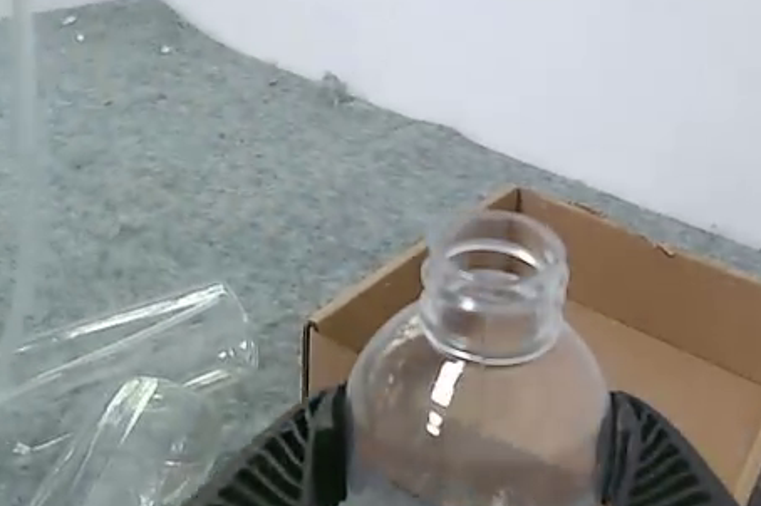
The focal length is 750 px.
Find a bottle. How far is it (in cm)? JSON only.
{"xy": [478, 394], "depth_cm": 11.2}
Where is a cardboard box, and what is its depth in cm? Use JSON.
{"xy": [706, 340], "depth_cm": 36.4}
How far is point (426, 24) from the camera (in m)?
0.553
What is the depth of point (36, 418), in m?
0.284
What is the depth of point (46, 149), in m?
0.465
